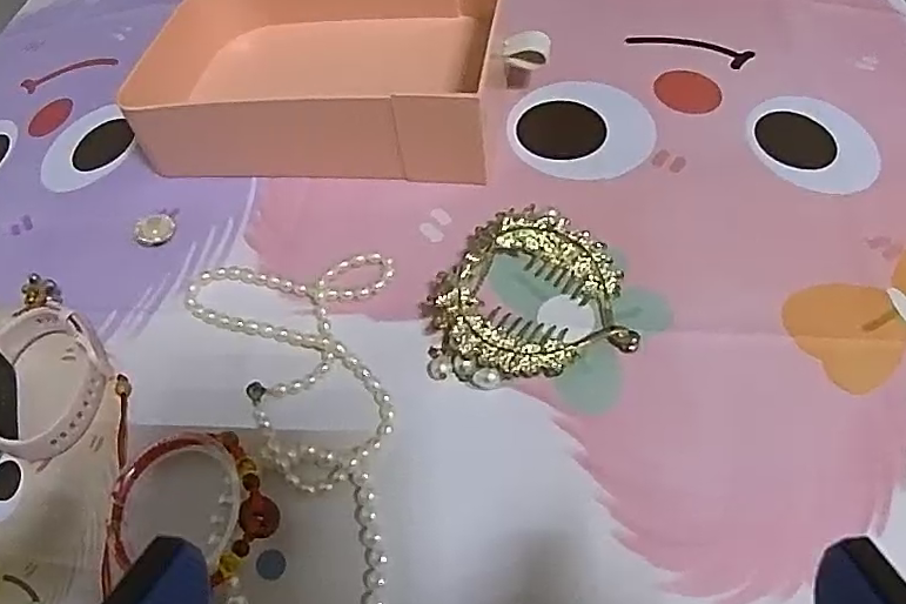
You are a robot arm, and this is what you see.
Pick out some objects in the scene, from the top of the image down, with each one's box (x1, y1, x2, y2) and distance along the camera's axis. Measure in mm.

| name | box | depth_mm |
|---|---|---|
| gold hair claw clip | [422, 207, 640, 389] | 255 |
| red bracelet | [101, 431, 280, 597] | 223 |

